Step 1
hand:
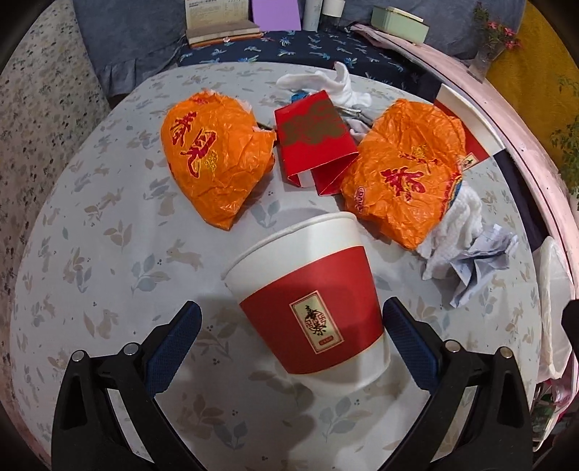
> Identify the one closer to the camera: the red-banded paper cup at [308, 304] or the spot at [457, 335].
red-banded paper cup at [308, 304]
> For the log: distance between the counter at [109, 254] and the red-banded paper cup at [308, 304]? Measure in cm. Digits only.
15.7
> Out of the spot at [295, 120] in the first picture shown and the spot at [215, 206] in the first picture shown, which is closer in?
spot at [215, 206] in the first picture shown
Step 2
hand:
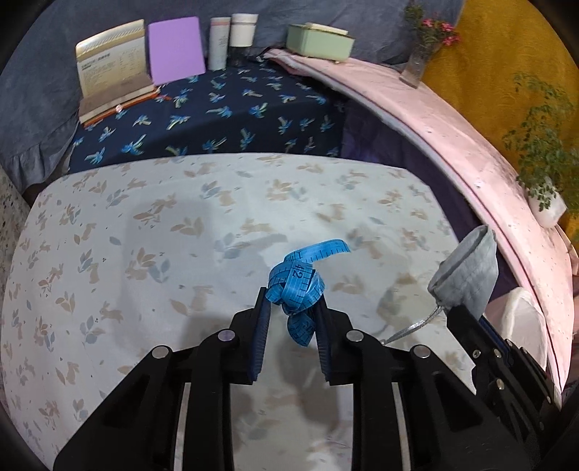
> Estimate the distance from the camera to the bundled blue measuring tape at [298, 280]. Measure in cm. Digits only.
10.2
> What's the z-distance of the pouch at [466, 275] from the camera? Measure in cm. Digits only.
10.4
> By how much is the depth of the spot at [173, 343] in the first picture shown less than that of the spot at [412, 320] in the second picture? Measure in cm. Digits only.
10.8
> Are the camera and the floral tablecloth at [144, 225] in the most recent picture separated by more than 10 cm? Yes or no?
Yes
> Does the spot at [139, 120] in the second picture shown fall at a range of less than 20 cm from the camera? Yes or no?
No
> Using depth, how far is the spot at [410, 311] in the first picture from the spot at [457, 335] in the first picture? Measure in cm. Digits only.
5.5
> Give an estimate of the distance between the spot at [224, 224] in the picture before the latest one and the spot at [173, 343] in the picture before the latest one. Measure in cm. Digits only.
8.9
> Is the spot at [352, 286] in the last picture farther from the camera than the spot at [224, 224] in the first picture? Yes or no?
Yes
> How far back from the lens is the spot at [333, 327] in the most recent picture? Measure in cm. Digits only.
8.2
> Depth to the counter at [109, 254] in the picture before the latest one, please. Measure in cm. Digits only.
13.3
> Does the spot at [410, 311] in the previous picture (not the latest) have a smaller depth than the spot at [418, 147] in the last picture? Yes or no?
Yes
